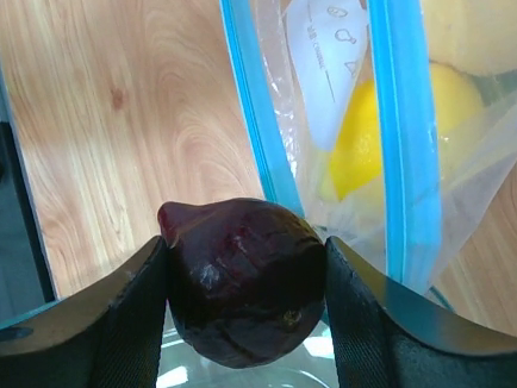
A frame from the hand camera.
Tearing strips off a print of this image starting at its top, which of the blue strip seen at (398,44) or the dark plum seen at (245,296) is torn away first? the blue strip
Which side of the blue strip seen at (398,44), left or right in the camera view, faces away from the dark plum seen at (245,296)? right
When shrinking the frame from the right edge only, which survives the crop longest, the blue strip seen at (398,44) or the dark plum seen at (245,296)? the dark plum
